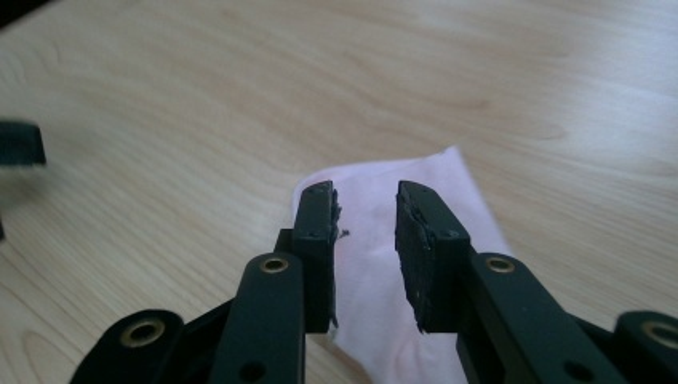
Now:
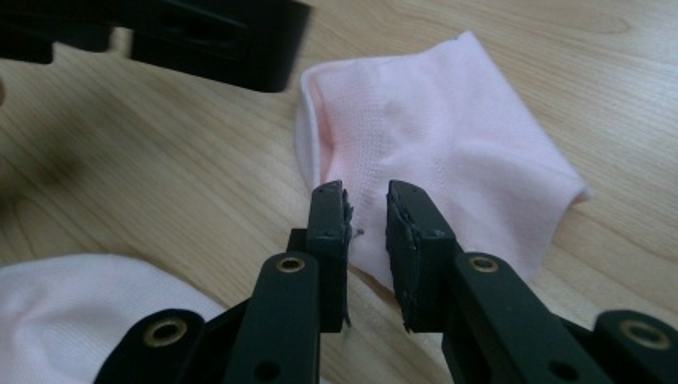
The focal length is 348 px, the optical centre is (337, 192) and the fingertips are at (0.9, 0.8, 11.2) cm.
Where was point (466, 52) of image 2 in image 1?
[448, 166]
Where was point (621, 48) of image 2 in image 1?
[559, 153]
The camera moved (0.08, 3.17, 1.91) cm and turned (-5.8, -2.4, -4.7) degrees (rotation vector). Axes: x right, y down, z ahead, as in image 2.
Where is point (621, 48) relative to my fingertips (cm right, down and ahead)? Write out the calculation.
In image 1: (559, 153)
Lens distortion: small
With the camera's turn undone = (559, 153) rotated by (5.8, 2.4, 4.7) degrees = (588, 135)
Disparity in y = 135 - 48 = 87 px
Pixels from centre = 135 - 192 = -57 px
Depth = (focal length * move down - pixels from centre * move ahead) / disparity = (348 * 3.17 - (-57) * 1.91) / 87 = (1103.16 - (-108.87)) / 87 = 1212.03 / 87 = 13.9 cm
Right of the camera = (x - centre x) * depth / focal length = (621 - 337) * 13.9 / 348 = 11.3 cm
Down from the camera = (y - centre y) * depth / focal length = (48 - 192) * 13.9 / 348 = -5.8 cm
Offset = (right, down, depth) - fingertips = (11.3, -5.8, 13.9) - (0.9, 0.8, 11.2) = (10.4, -6.6, 2.7) cm
If I closed now, would that point be between the fingertips? no
